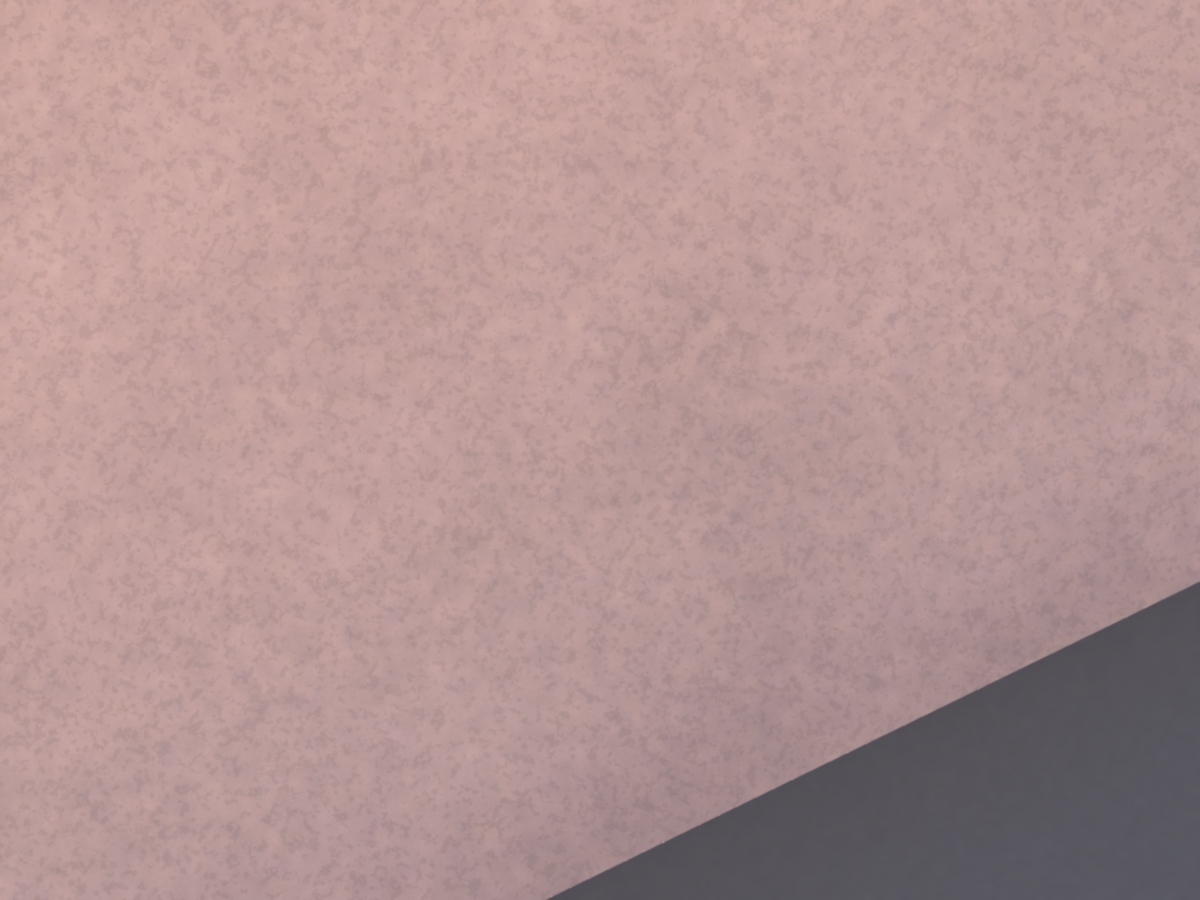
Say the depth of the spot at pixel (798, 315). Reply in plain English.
Roughly 87.7 centimetres from the viewpoint.
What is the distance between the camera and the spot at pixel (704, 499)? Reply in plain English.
Estimated at 88.5 centimetres.
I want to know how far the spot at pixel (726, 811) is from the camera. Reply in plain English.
Approximately 90.4 centimetres.
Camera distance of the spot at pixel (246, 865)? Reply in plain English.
About 89.2 centimetres from the camera.
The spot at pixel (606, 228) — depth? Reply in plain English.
86.7 centimetres or so.
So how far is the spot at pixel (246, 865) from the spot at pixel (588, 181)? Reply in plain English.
Straight line: 13.8 centimetres.
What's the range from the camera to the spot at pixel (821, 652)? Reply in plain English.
Close to 89.7 centimetres.
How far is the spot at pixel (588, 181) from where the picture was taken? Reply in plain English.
It's 86.4 centimetres away.
